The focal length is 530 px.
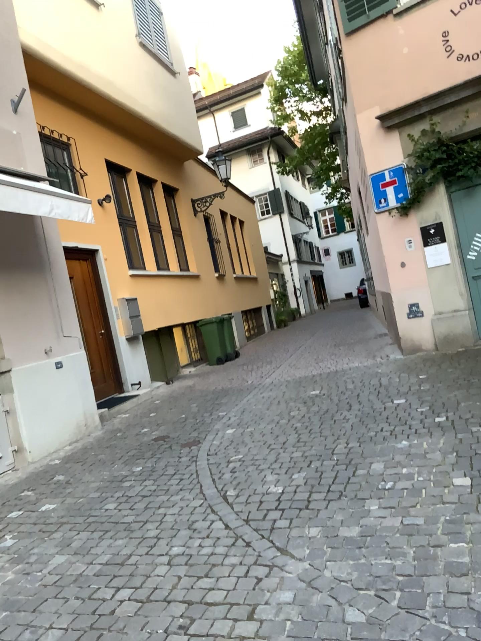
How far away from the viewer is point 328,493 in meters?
3.36

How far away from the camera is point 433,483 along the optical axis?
318cm

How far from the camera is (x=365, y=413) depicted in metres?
4.93

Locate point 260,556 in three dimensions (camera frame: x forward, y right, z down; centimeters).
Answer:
(276, 11, 125)

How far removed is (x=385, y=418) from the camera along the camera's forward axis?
4.65 m

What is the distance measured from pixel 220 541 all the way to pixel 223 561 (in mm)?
239

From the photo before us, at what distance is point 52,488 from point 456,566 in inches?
128

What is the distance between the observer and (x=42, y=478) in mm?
4727

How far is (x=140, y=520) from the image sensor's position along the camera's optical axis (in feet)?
11.4

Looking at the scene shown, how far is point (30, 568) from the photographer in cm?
303

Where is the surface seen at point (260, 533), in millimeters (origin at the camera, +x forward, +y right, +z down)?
(3012, 120, 1241)

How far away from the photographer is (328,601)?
227 cm

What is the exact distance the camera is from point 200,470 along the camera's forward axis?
14.0ft

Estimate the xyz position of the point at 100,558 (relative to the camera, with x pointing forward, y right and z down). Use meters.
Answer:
(3.02, -0.79, 1.39)

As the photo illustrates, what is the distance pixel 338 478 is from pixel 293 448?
84 centimetres
